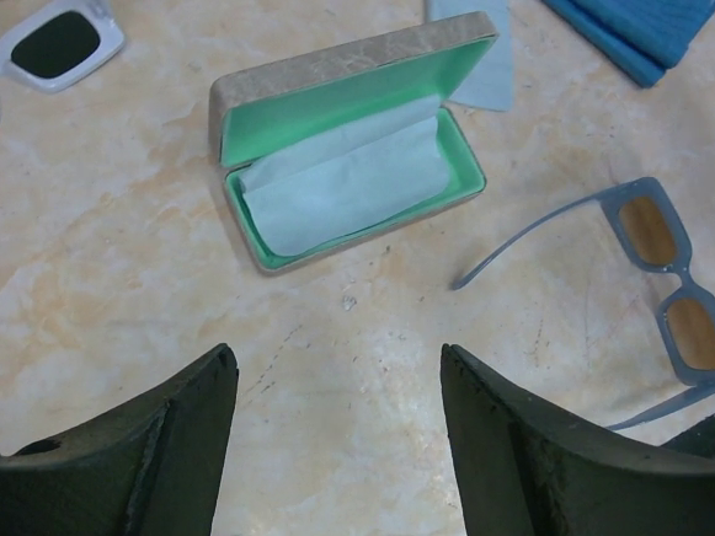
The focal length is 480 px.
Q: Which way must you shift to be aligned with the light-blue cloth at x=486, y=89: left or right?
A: right
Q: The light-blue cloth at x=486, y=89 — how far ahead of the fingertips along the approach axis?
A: 260 mm
